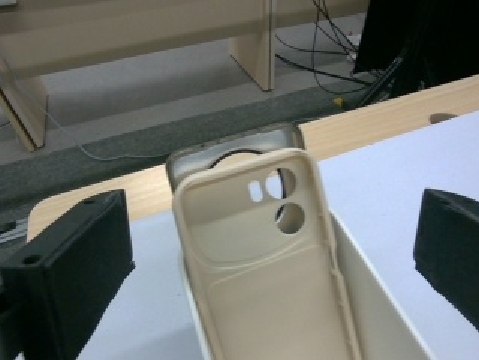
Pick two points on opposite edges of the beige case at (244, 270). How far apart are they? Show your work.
Physical span ≈ 8.3 cm
Edge pixels: (191, 282), (334, 250)
Span in the image = sqrt((334 - 191)^2 + (282 - 250)^2) = 147 px
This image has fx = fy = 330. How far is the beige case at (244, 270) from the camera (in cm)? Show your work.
Depth = focal length * physical span / span in the image = 330 * 8.3 / 147 = 18.6 cm
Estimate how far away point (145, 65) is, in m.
2.148
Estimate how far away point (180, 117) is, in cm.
167.6
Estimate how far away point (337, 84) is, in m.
1.829
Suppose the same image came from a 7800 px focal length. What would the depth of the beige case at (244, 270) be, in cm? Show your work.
Depth = focal length * physical span / span in the image = 7800 * 8.3 / 147 = 440.4 cm
